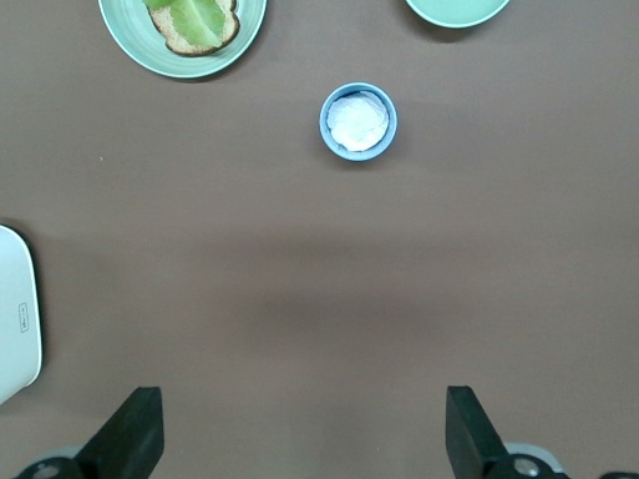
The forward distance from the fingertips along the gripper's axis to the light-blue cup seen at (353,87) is 0.370 m.
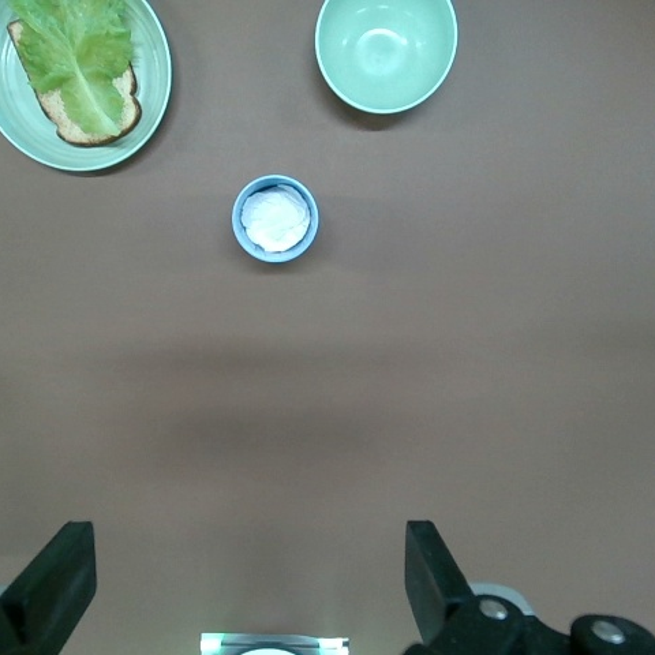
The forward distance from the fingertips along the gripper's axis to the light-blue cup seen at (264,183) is 0.363 m.
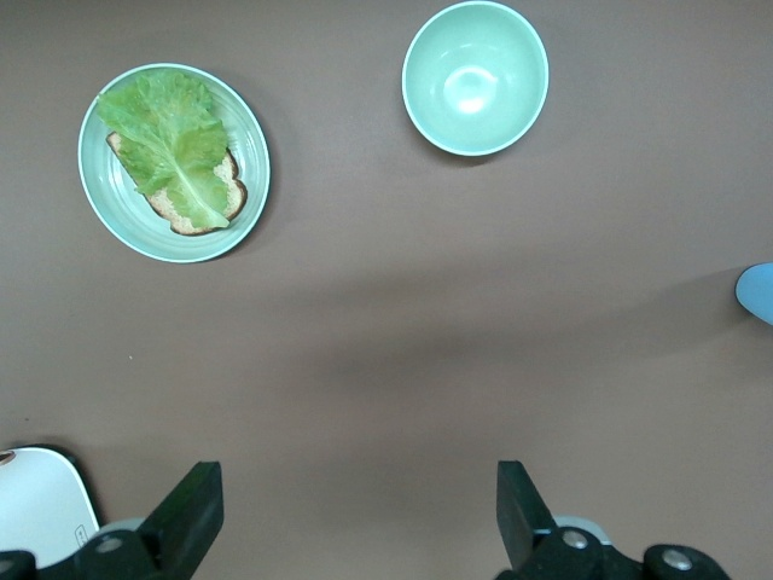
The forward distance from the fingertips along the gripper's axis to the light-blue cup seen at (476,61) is 0.323 m.
